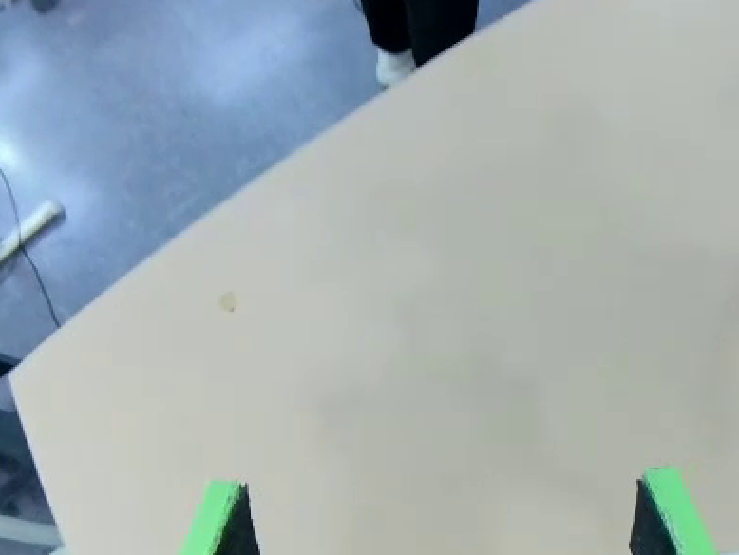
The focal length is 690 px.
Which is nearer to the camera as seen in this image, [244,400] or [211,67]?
[244,400]

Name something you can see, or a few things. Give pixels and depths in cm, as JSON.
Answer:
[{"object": "tan table", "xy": [561, 272], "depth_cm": 55.0}]

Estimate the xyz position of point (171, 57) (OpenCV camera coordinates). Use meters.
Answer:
(-0.673, -0.734, 2.186)

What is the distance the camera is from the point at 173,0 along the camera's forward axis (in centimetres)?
233.2

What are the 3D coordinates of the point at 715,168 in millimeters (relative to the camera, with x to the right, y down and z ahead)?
(301, -99, 548)

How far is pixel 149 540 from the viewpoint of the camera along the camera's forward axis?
55.6 centimetres

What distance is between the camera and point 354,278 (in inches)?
23.72

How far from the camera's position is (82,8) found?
2.52 meters

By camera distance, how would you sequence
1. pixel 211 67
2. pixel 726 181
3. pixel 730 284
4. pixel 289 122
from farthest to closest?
pixel 211 67
pixel 289 122
pixel 726 181
pixel 730 284

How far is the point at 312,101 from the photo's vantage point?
75.28 inches

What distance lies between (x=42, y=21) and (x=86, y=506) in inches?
104.48

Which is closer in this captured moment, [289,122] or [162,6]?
[289,122]

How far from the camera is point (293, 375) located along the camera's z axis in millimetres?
580

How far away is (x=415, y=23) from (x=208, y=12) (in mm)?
1108

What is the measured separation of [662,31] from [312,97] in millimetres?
1393

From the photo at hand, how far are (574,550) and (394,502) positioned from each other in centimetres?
14.2

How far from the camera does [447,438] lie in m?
0.52

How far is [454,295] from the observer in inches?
22.38
